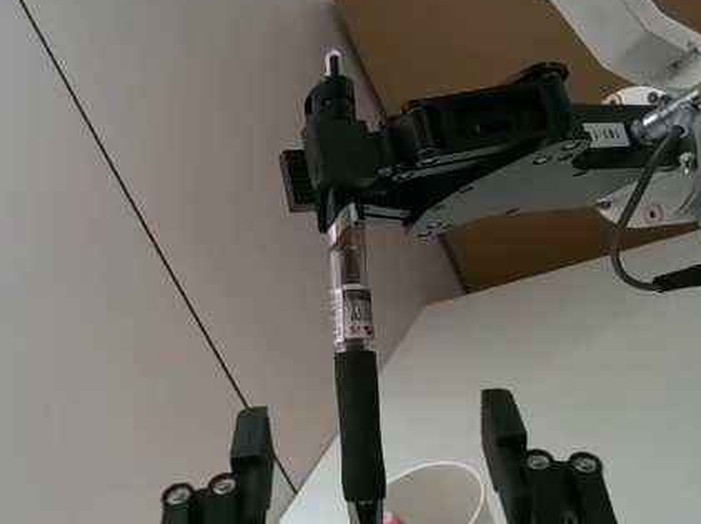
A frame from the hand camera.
- distance from camera to pixel column 252, row 163?
- 0.799 m.
- At which pixel can you see the pen holder, and how far away, in metres?
- column 443, row 506, 0.429 m
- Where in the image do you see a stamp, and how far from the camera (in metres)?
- There isn't a stamp in this view.
